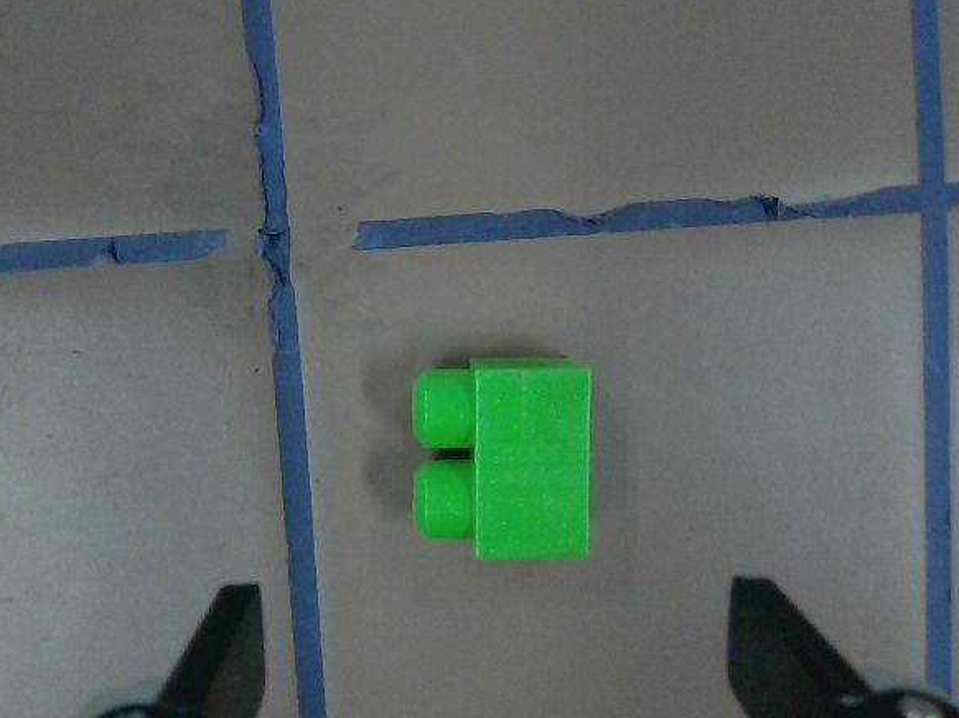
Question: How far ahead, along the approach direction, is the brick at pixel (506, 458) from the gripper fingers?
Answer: roughly 8.6 cm

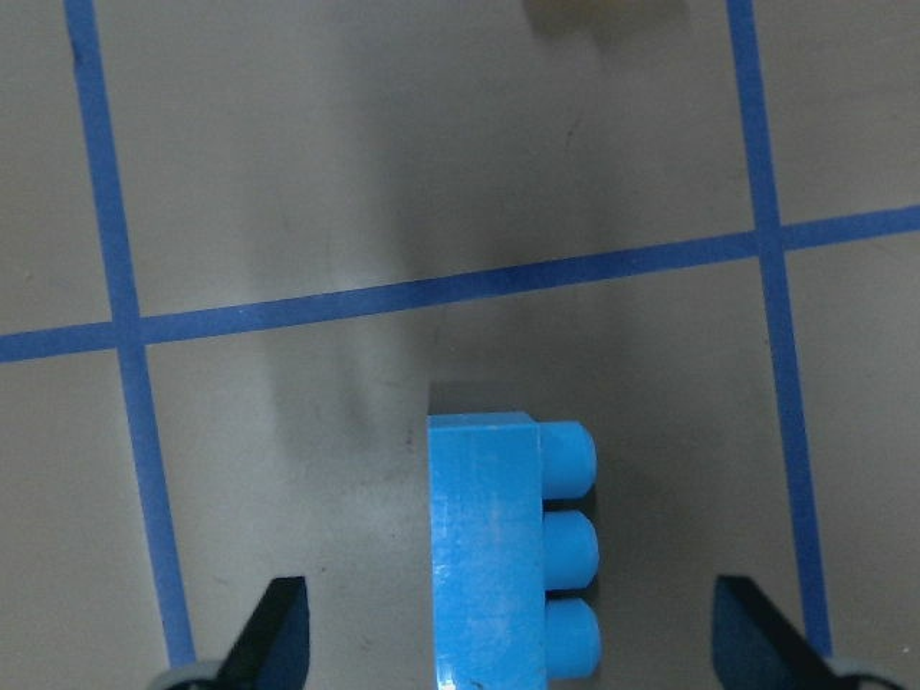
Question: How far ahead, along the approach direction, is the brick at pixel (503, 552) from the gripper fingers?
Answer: roughly 5.6 cm

